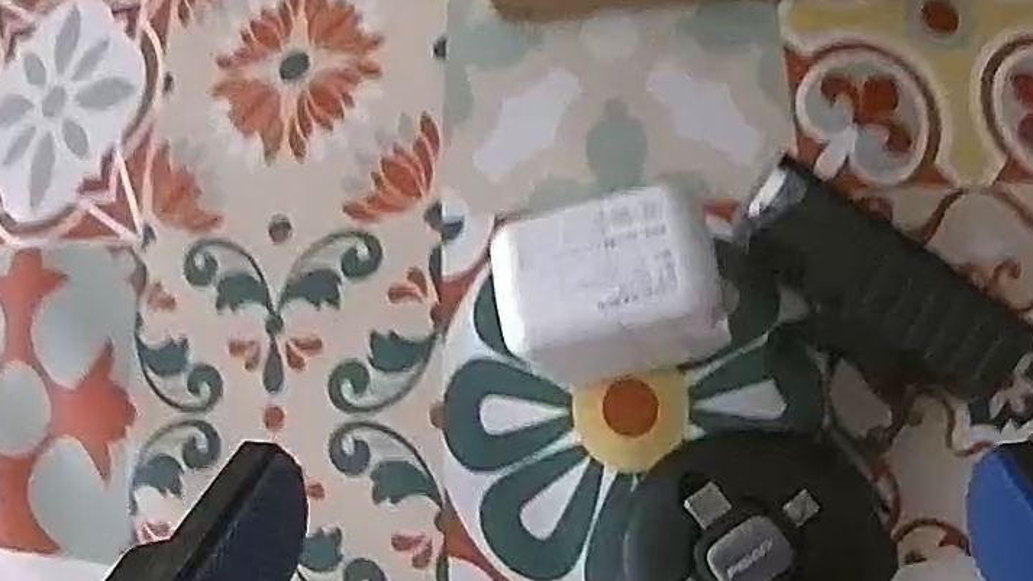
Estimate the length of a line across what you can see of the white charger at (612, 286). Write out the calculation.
Real size: about 4.3 cm
Edges: (501, 314), (716, 261)
Apparent size = sqrt((716 - 501)^2 + (314 - 261)^2) = 221 px
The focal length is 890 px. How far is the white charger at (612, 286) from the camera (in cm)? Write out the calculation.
Distance = focal length * real size / apparent size = 890 * 4.3 / 221 = 17.3 cm
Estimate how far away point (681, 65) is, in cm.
23.3
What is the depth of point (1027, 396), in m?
0.201
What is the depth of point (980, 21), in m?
0.234
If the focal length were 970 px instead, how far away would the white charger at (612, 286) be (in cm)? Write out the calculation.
Distance = focal length * real size / apparent size = 970 * 4.3 / 221 = 18.9 cm
